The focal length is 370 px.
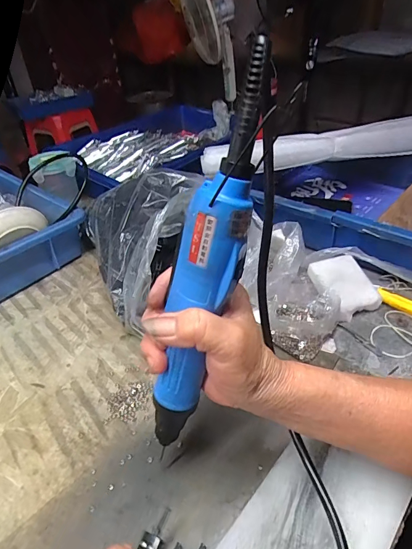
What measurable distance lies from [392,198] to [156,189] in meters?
0.41

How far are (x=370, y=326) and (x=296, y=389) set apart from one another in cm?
22.7

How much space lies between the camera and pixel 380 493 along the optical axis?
0.929 ft

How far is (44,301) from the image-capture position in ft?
1.68

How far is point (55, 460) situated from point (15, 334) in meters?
0.19

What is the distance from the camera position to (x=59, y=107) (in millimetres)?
1739

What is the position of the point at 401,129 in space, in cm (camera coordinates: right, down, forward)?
(30.7, -22.7, 58.2)

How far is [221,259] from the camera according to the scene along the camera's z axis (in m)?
0.21

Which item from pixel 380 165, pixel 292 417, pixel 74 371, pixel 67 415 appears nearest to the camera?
pixel 292 417

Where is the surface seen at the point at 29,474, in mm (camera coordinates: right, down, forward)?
(-156, 176, 328)

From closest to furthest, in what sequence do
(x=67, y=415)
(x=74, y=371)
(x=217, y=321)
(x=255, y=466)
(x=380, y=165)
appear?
(x=217, y=321)
(x=255, y=466)
(x=67, y=415)
(x=74, y=371)
(x=380, y=165)

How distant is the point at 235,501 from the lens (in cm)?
30.0

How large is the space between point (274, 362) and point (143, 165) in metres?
0.52

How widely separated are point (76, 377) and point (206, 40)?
63.72 inches

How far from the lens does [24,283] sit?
53.4 centimetres

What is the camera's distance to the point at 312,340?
1.353 feet

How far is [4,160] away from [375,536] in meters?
1.89

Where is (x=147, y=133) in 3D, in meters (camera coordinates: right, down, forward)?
(-0.128, -0.309, 0.813)

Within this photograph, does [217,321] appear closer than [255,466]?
Yes

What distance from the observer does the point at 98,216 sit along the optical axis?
1.741ft

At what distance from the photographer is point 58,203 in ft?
1.91

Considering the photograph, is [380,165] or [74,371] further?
[380,165]

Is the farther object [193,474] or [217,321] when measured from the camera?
[193,474]
